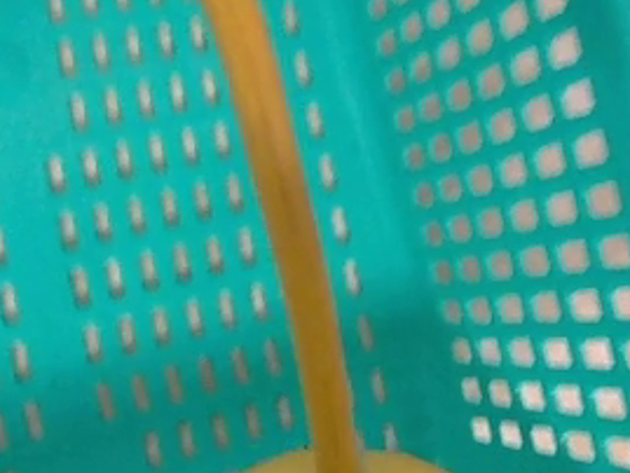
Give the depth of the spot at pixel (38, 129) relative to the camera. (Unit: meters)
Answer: About 0.243 m
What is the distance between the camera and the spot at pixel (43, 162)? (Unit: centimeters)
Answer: About 24.3 cm
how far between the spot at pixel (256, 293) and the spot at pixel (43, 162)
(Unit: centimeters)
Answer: About 6.6 cm
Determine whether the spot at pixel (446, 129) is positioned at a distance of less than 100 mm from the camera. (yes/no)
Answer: No
